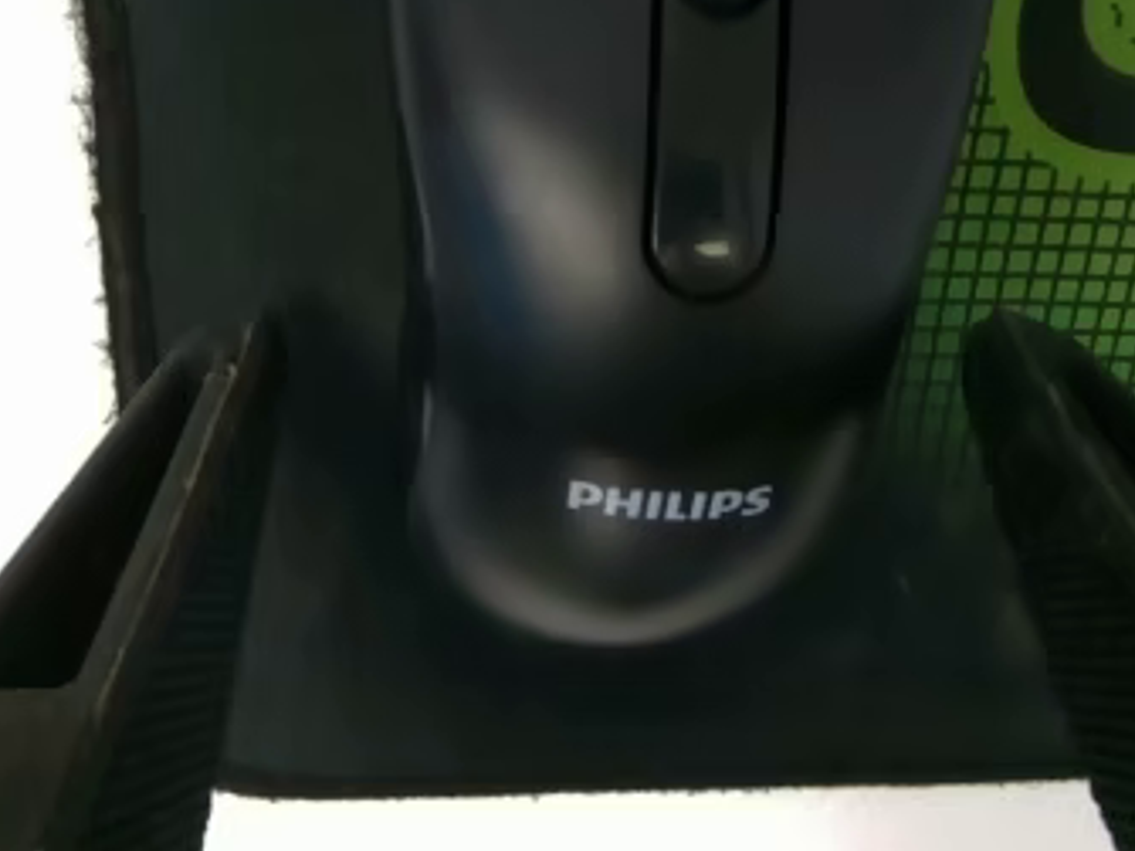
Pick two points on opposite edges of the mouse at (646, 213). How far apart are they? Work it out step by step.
True size ≈ 4.9 cm
Edges: (408, 213), (936, 213)
Size in the image = 936 − 408 = 528 px
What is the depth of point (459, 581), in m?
0.120
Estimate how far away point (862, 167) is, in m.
0.095
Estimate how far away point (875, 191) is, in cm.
9.6
